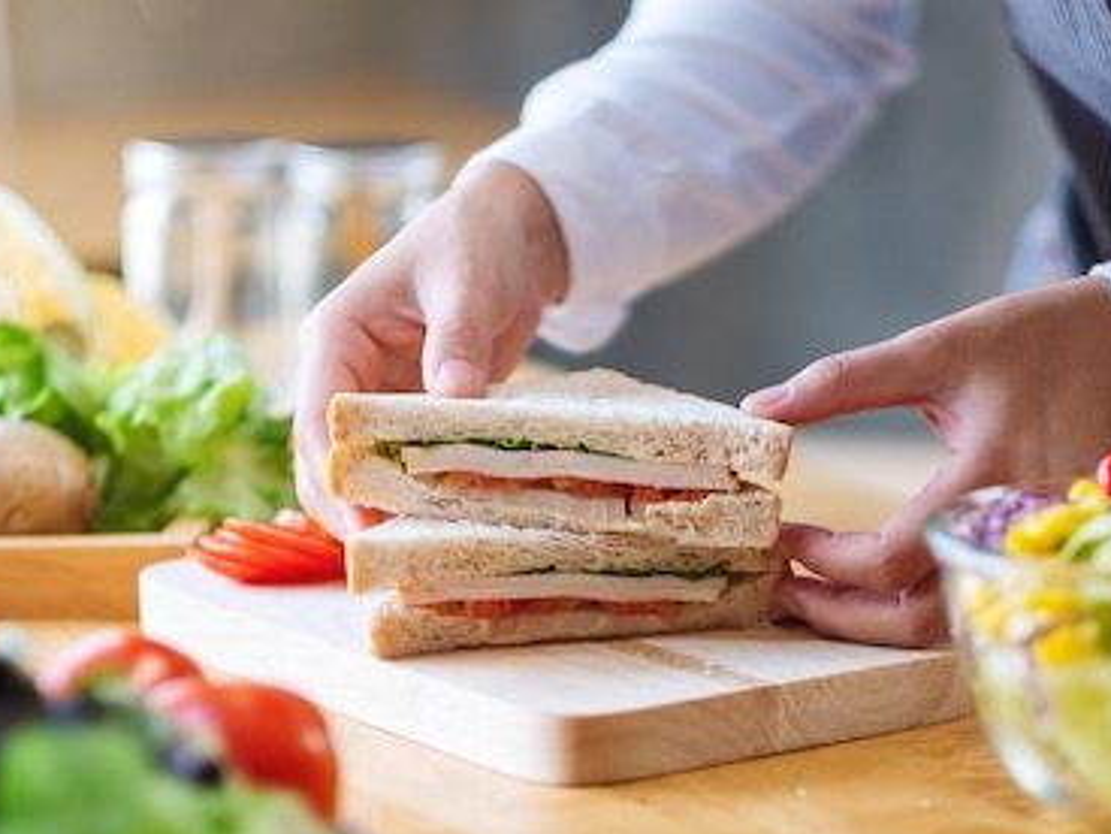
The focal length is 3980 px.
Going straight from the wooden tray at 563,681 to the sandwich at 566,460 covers 0.3 feet.
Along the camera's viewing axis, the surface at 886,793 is 3.7 feet out.
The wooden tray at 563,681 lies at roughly 3.9 feet from the camera.
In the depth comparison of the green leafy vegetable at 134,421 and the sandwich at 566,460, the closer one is the sandwich.
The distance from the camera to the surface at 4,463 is 4.5 feet.
